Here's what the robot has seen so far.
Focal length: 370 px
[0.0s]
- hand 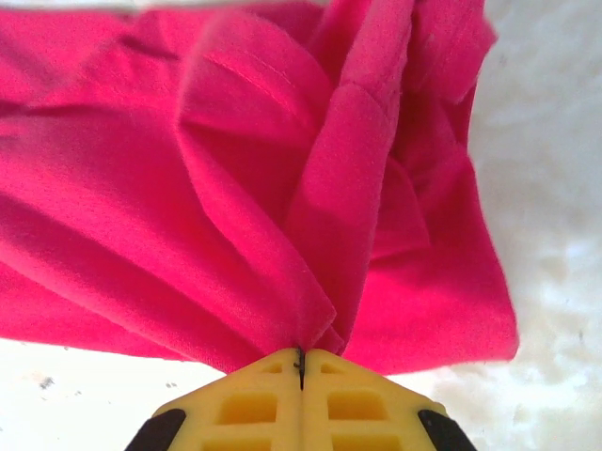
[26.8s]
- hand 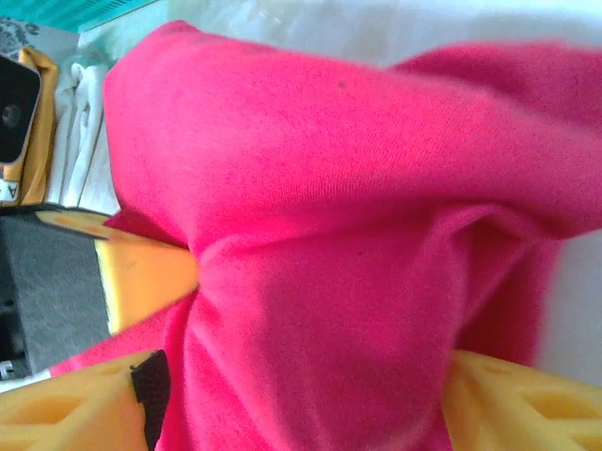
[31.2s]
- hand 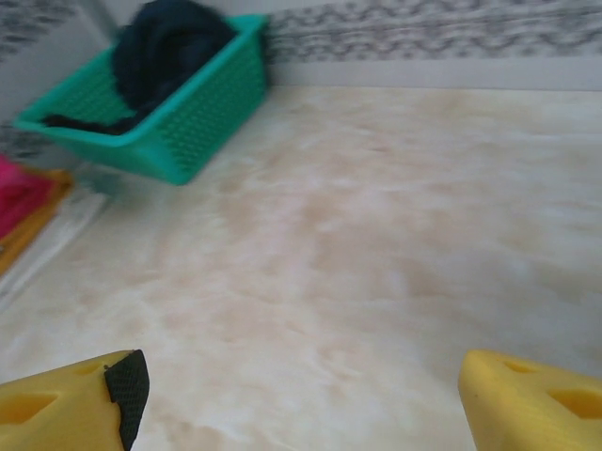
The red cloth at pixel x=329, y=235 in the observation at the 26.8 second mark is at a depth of 4 inches.
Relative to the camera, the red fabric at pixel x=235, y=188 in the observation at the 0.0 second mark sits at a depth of 6 inches.
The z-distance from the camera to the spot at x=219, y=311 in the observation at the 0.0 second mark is 6 inches.
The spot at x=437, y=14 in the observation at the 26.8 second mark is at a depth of 5 inches.
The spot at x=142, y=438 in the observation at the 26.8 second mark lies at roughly 3 inches from the camera.
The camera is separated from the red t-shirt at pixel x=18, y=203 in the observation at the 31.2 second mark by 17 inches.
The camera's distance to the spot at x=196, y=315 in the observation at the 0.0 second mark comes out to 6 inches.
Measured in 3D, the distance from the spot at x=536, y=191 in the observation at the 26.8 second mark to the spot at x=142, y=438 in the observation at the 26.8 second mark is 4 inches.
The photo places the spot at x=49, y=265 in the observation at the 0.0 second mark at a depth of 6 inches.
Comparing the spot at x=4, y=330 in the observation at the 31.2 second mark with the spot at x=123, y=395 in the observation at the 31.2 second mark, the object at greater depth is the spot at x=4, y=330 in the observation at the 31.2 second mark.
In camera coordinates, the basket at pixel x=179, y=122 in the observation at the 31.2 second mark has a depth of 16 inches.
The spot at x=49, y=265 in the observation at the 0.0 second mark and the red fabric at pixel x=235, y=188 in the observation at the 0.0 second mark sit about 4 inches from each other.
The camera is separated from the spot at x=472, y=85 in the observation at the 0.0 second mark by 6 inches.
